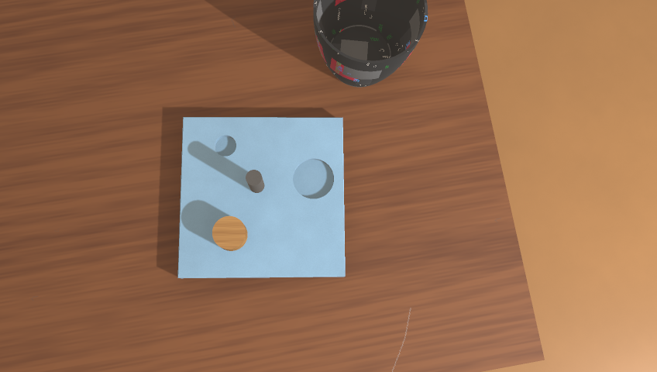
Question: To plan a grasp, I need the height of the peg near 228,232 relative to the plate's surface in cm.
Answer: 1.8 centimeters

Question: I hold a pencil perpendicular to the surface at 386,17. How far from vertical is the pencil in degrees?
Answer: 77°

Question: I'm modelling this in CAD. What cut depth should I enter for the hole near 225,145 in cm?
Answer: 0.5 centimeters

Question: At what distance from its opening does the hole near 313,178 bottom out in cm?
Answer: 0.4 centimeters

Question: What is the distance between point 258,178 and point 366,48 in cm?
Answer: 15.6 centimeters

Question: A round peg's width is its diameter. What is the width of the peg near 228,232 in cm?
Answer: 2.5 centimeters

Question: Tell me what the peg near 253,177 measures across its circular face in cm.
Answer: 1.2 centimeters

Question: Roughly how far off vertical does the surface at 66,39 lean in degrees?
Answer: 90°

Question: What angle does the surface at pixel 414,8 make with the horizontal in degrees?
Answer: 85°

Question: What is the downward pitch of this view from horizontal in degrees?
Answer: 79°

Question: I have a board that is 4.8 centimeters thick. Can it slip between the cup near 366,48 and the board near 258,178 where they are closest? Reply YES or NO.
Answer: NO

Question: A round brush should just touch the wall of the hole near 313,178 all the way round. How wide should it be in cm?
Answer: 3.3 centimeters

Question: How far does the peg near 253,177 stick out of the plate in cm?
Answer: 3.4 centimeters

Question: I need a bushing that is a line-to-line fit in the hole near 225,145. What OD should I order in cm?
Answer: 1.8 centimeters

